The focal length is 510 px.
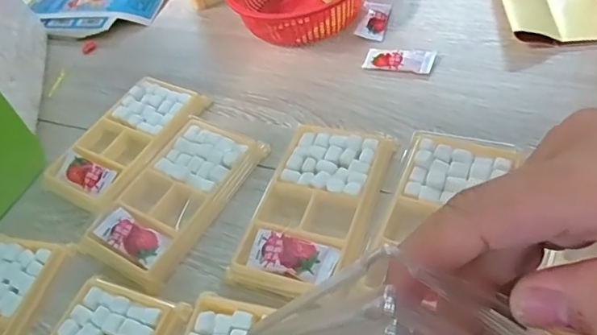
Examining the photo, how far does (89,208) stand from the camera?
1.269ft

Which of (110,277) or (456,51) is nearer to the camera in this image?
(110,277)

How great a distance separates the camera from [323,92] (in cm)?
42.3

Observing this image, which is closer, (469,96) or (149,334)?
(149,334)

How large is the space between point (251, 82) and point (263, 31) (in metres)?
0.06

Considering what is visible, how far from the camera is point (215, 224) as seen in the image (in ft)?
1.18

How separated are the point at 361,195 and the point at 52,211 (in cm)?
24.0

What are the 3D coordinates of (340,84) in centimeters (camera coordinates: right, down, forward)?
(3.5, -6.9, 42.6)

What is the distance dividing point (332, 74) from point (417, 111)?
85 millimetres

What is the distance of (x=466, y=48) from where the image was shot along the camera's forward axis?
0.43 m

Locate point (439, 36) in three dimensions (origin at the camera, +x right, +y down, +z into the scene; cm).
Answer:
(12.1, -11.3, 44.0)

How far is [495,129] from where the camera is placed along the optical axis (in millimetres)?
367

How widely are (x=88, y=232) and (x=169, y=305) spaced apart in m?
0.09

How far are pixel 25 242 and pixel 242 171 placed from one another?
0.16 metres

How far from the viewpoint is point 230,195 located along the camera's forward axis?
371 millimetres

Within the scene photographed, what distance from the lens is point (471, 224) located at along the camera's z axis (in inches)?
5.53

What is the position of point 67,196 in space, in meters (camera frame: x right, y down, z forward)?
(-0.179, 0.022, 0.395)

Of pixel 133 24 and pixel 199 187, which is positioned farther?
pixel 133 24

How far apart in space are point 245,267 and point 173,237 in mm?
64

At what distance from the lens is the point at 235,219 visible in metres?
0.36

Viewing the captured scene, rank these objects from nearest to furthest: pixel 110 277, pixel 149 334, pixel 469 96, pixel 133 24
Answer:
pixel 149 334 < pixel 110 277 < pixel 469 96 < pixel 133 24

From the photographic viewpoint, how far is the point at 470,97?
39.1 cm

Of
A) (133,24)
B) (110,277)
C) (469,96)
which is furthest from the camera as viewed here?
(133,24)
